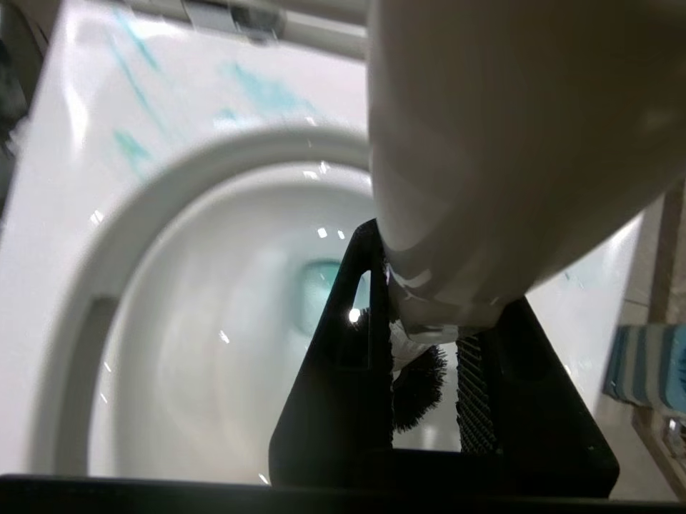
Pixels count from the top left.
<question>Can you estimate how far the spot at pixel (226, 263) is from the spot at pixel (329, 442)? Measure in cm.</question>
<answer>35.1 centimeters</answer>
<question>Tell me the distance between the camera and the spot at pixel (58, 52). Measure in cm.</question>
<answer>30.3 centimeters</answer>
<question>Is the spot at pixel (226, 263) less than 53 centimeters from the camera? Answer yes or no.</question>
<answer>Yes</answer>
